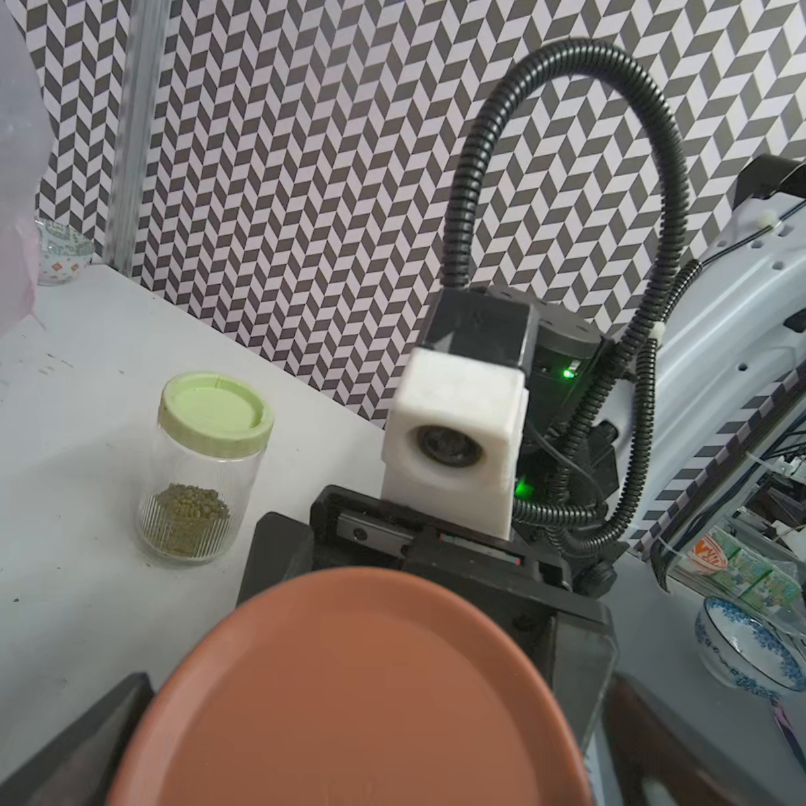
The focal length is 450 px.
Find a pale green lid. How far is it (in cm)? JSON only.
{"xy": [215, 415], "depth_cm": 32.3}
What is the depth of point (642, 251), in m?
0.577
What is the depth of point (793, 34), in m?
0.468
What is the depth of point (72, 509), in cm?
35.5
